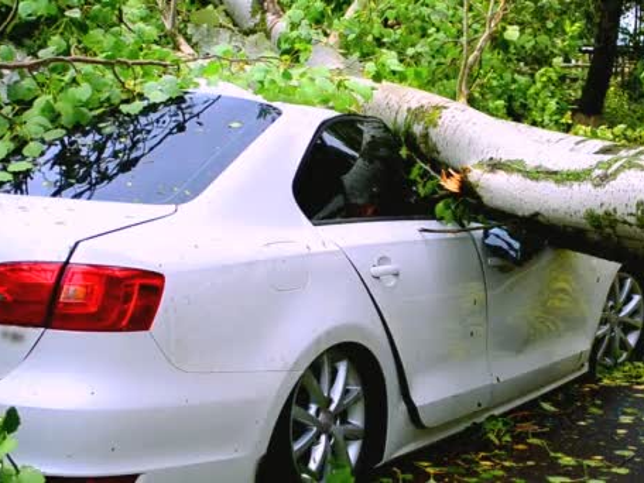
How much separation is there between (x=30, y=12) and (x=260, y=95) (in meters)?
0.98

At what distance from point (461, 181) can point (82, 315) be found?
2.28m

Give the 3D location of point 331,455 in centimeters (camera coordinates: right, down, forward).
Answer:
(3, 78, 429)

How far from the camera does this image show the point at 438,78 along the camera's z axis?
6.63 m

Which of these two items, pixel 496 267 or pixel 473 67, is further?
pixel 473 67

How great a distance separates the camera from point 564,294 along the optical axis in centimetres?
582

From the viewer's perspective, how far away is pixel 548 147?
16.5ft

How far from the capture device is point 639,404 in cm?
638

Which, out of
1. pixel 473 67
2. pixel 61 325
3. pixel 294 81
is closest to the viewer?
pixel 61 325

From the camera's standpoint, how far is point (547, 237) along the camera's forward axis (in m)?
5.32

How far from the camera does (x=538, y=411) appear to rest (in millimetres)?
6125

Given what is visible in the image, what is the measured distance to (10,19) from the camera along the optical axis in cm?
512

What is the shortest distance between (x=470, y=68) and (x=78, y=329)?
3473 millimetres

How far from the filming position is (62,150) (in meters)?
4.25

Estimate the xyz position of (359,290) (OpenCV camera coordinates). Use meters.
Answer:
(0.14, 0.18, 4.25)

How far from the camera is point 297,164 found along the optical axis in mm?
4239

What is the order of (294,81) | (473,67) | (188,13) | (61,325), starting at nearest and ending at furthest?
(61,325)
(294,81)
(473,67)
(188,13)

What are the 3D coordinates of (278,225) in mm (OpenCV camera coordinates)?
(-146, -55, 4010)

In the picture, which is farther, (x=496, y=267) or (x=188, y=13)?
(x=188, y=13)

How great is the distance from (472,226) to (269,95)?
1081 millimetres

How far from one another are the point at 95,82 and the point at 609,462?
2784 millimetres

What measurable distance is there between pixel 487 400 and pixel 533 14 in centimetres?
365

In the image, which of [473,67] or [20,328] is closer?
[20,328]
